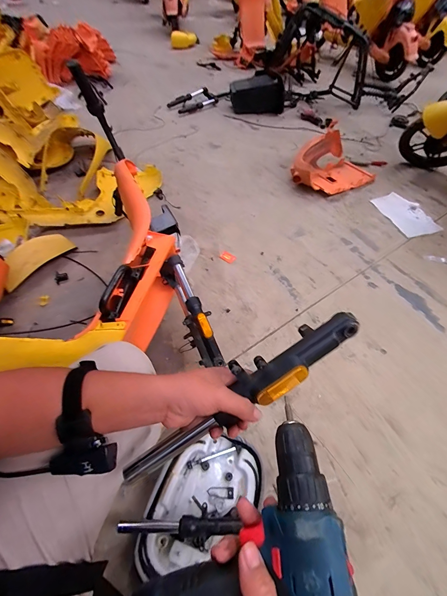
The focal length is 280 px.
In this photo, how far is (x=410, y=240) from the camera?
128.6cm

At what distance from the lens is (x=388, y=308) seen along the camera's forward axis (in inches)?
42.50

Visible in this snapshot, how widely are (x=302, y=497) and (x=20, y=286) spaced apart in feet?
3.969

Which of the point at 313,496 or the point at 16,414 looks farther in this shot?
the point at 16,414

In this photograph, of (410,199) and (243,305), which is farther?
(410,199)

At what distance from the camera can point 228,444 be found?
78.1 centimetres

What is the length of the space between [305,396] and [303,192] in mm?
1065

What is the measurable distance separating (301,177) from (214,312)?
919 millimetres

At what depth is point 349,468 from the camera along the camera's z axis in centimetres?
78.1

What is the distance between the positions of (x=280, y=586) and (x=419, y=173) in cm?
202.4

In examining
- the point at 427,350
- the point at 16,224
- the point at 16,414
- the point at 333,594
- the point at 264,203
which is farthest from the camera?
the point at 264,203

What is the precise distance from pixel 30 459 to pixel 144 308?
0.522m

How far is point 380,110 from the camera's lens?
2.109 meters

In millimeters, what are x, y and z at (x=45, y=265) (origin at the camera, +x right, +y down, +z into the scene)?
(-730, -133, 1138)

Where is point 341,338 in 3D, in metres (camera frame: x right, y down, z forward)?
(0.149, 0.052, 0.349)

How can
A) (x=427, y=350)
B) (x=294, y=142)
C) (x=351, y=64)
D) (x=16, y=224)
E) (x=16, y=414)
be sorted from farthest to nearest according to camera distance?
(x=351, y=64)
(x=294, y=142)
(x=16, y=224)
(x=427, y=350)
(x=16, y=414)

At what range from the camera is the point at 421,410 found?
88.4cm

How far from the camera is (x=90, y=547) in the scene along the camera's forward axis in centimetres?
39.8

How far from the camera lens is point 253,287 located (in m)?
1.118

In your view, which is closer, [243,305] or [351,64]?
[243,305]

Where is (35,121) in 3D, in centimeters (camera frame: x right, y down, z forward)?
(-117.7, -110.1, 173.4)

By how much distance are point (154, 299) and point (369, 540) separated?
0.853 meters

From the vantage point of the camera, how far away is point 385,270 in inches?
46.64
